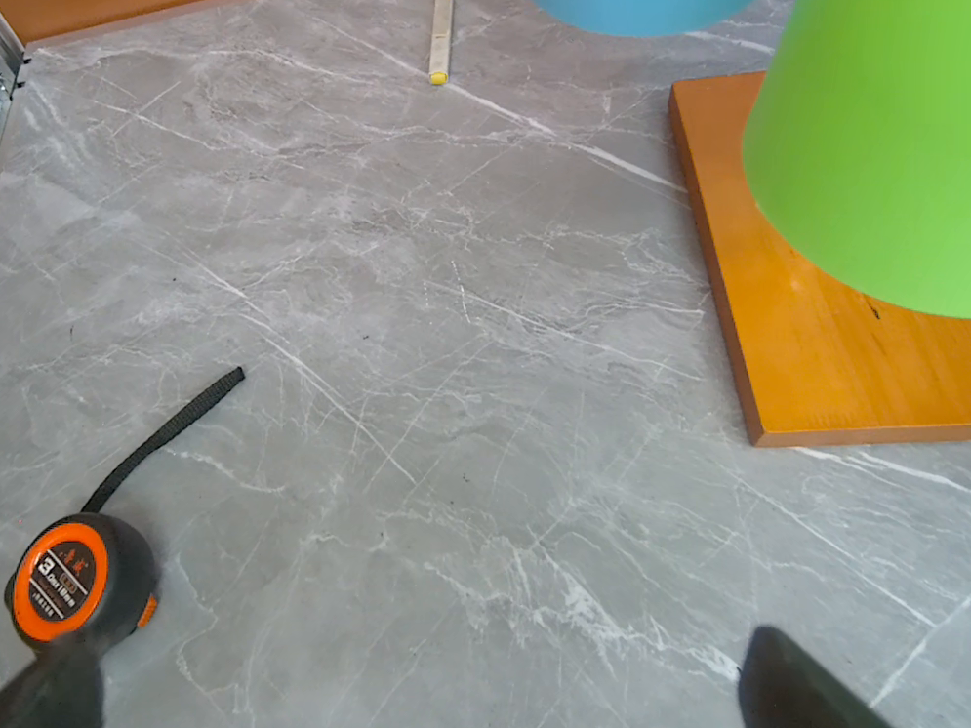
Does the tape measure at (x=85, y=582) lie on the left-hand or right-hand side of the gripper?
Going by the photo, left.
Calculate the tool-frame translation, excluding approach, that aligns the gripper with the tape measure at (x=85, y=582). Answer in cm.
It's 14.3 cm left and 14.3 cm down.
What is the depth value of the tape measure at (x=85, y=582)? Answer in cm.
I'd say 28.3 cm.
